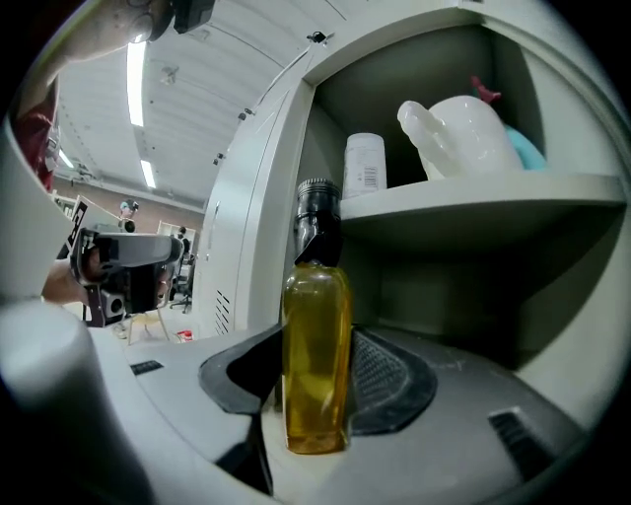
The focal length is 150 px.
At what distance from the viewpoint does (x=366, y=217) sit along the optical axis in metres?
0.12

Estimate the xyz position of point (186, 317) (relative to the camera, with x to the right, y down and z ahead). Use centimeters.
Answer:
(-281.0, 143.4, 244.8)

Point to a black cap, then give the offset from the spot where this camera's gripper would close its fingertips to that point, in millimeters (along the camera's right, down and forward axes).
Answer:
(318,199), offset (8, -89, -6)

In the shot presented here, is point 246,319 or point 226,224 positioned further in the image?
point 226,224

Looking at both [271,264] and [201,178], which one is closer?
[271,264]

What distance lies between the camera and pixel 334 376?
0.253ft

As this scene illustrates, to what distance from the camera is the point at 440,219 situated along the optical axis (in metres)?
0.09

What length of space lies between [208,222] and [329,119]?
0.43m

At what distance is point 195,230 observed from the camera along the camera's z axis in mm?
4342

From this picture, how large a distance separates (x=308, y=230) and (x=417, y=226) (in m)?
0.10

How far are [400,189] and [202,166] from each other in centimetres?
408.5

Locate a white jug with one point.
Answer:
[464, 133]

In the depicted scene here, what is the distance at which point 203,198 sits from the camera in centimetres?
429.5

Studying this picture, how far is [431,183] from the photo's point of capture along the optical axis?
0.275 feet

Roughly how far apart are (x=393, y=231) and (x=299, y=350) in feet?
0.43

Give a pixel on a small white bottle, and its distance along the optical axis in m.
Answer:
[365, 164], 0.129 m

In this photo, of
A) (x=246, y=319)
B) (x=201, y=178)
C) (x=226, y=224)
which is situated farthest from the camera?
(x=201, y=178)

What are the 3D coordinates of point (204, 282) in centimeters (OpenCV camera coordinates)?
(-25.2, 7.1, 28.4)

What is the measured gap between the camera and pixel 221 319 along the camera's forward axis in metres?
0.15

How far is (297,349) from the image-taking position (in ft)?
0.25
